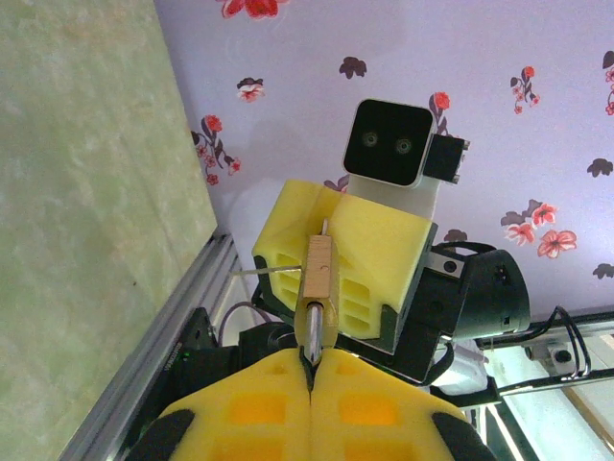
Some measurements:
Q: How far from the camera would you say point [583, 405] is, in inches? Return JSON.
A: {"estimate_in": 123}
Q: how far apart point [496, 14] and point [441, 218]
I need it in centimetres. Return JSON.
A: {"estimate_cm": 33}
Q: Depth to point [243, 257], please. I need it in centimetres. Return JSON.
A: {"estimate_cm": 72}
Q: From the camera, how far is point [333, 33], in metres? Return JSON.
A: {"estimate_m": 0.57}
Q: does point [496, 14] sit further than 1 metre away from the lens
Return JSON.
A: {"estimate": false}
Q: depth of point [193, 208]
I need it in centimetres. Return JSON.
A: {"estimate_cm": 54}
